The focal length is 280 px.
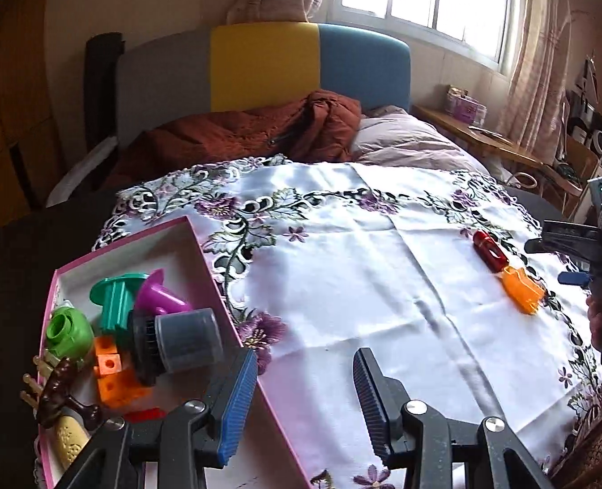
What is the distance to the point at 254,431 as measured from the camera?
6.06 inches

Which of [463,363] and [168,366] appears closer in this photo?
[168,366]

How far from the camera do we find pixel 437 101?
1224 millimetres

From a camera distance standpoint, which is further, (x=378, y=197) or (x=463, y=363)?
(x=378, y=197)

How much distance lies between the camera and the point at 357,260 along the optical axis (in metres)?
0.299

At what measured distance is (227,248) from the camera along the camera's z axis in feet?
1.004

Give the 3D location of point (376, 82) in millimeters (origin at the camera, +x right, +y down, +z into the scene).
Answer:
(279, -625, 893)

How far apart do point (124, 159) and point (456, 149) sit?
1.008m

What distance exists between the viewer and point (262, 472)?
5.17 inches

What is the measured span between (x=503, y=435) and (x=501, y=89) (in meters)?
1.914

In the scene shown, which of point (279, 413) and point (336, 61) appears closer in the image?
point (279, 413)

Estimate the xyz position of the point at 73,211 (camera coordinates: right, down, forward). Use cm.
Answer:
(-42.8, -8.0, 38.7)

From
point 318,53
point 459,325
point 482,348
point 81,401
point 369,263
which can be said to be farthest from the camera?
point 318,53

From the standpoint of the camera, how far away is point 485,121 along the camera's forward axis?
49.72 inches

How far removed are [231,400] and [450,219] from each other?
1.397 ft

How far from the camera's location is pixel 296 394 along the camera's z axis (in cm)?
18.1

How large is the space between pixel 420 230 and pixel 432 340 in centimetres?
18.3

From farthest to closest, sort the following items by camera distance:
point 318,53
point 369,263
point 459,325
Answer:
point 318,53 > point 369,263 > point 459,325

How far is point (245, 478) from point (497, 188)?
2.409 feet

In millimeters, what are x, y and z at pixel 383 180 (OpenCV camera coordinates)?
(147, -119, 472)

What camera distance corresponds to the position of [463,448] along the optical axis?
2.08 inches

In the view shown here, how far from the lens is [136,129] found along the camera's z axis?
0.820m

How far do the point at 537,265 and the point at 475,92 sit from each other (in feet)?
4.636
